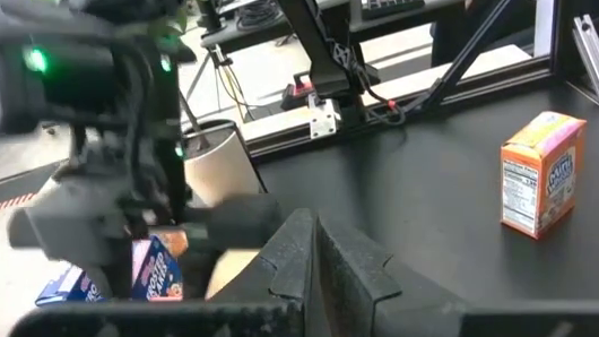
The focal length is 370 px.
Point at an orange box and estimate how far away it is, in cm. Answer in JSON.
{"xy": [541, 153], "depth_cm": 34.7}
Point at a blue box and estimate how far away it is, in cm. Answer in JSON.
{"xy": [155, 275], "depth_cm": 37.1}
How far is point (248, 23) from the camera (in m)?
1.050
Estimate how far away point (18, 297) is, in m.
2.072
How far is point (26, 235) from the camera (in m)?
0.246
